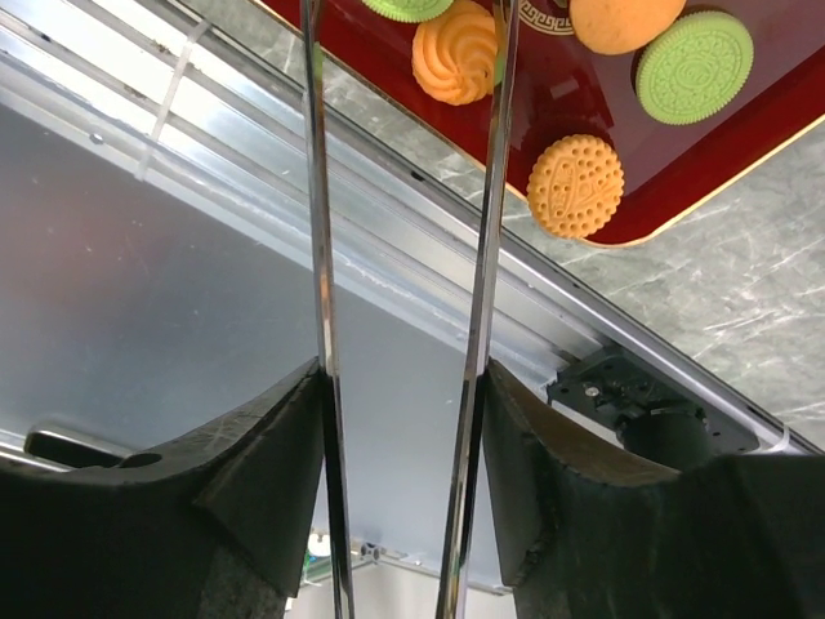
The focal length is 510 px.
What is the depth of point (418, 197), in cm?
27.6
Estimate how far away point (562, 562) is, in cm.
6.4
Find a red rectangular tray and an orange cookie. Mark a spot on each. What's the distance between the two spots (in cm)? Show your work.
Red rectangular tray: pixel (571, 89), depth ≈ 22.3 cm
Orange cookie: pixel (576, 179), depth ≈ 23.6 cm
Gap in the image plane ≈ 3.7 cm
Depth gap = 23.6 - 22.3 = 1.3 cm
Total distance = √(gap in the image plane² + depth gap²) = √(3.7² + 1.3²) = 3.9 cm
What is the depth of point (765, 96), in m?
0.220
